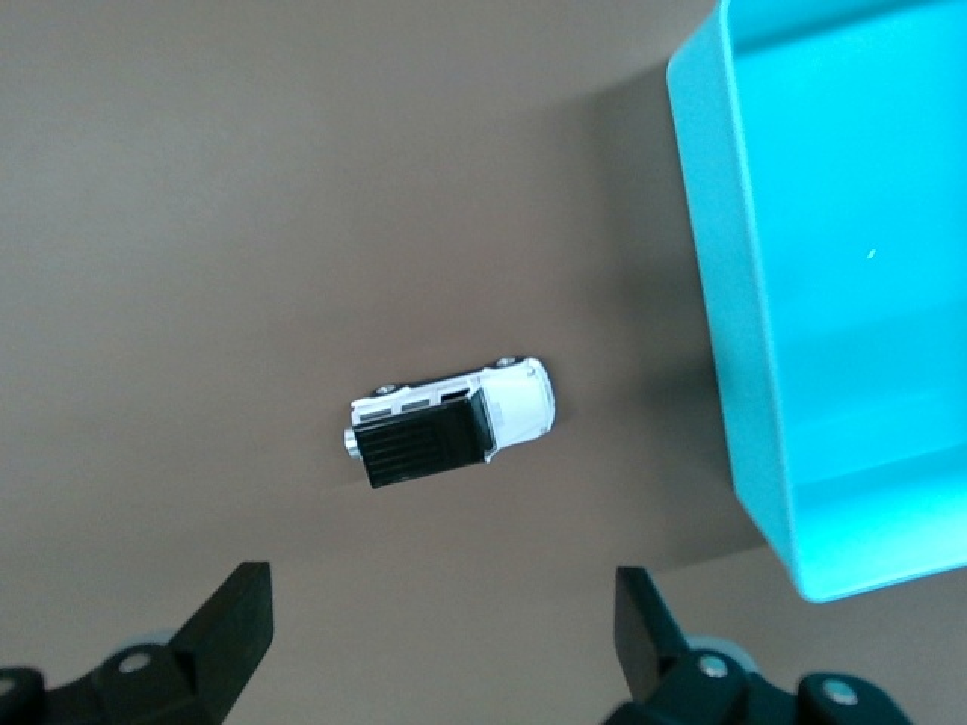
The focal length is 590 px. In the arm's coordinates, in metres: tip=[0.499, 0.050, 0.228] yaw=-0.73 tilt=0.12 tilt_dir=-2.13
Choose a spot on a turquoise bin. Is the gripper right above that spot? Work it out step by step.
Turquoise bin: at (821, 109)
Where the gripper would land: (458, 387)
Offset right in the image ≈ 0.222 m
Offset up in the image ≈ 0.164 m
Image right, in the arm's axes = (cos(yaw), sin(yaw)) = (cos(-0.73), sin(-0.73)) = (0.745, -0.667)
Image up, in the arm's axes = (-sin(yaw), cos(yaw)) = (0.667, 0.745)
Move = offset right · image right + offset up · image up = 0.222 · (0.745, -0.667) + 0.164 · (0.667, 0.745) = (0.275, -0.026) m
New position = tip + move = (0.499, 0.050) + (0.275, -0.026) = (0.774, 0.024) m
Distance to move = √(0.275² + (-0.026)²) = 0.276 m
Lined up (within 0.02 m)? 0.276 ≥ 0.02, so no
